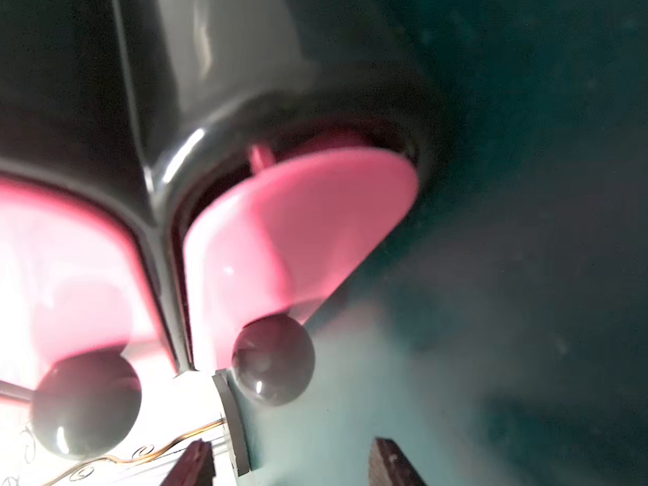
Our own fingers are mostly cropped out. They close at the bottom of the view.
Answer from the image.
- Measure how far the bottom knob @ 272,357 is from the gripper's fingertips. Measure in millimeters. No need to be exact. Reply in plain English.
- The bottom knob @ 272,357 is located 30 mm from the end effector's fingertips.
